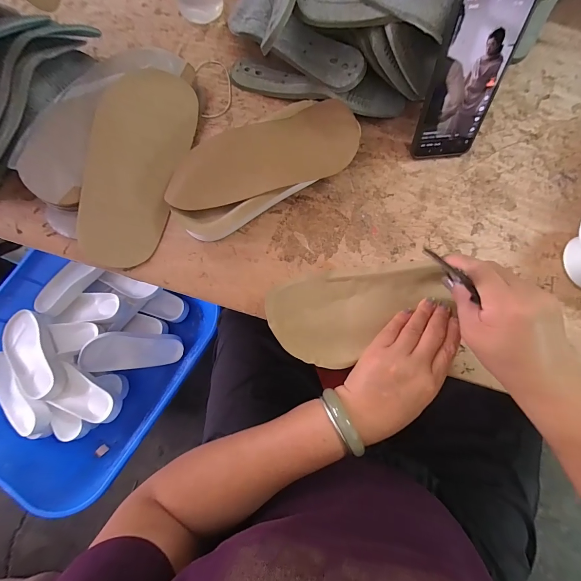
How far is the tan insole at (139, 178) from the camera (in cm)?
37.4
